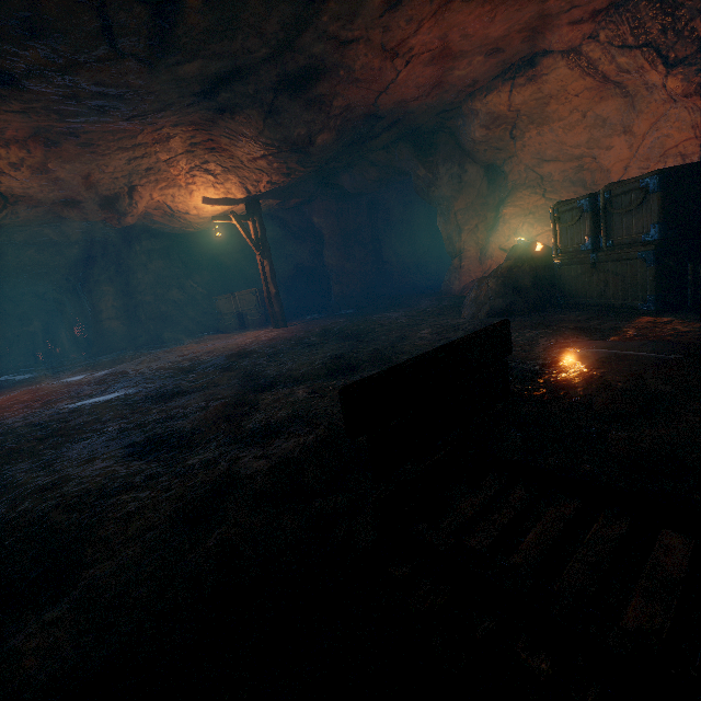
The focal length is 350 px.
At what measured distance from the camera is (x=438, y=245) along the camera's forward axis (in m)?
21.0

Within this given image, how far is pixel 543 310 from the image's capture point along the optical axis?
648 centimetres

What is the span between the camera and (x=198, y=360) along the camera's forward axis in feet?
29.1

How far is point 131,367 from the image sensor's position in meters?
9.26

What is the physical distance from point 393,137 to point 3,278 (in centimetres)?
1937

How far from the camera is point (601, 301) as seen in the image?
549 cm

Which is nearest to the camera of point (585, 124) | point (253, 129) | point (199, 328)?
point (253, 129)

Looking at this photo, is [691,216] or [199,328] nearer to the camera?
[691,216]

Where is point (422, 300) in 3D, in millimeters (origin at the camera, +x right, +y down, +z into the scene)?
(2659, -1847, 12992)

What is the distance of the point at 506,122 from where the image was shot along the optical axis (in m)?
9.00

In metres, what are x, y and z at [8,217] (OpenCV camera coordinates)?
(-9.96, -3.87, 10.20)

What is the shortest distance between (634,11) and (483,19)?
2.58m

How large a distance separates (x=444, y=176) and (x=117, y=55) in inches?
355

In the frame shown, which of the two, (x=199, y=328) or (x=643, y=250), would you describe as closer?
(x=643, y=250)

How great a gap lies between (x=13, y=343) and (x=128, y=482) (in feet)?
88.7

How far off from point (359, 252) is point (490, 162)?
6981 millimetres

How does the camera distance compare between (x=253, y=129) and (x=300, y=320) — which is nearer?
(x=253, y=129)

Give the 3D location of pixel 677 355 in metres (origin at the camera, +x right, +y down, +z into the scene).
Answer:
(2.57, 0.04, 2.76)

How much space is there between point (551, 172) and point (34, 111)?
448 inches

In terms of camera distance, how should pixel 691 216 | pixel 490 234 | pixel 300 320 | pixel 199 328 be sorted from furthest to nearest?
1. pixel 199 328
2. pixel 300 320
3. pixel 490 234
4. pixel 691 216

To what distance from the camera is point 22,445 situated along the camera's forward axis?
13.3 feet

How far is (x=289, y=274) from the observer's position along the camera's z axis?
18.7 m

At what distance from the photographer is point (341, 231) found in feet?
51.2
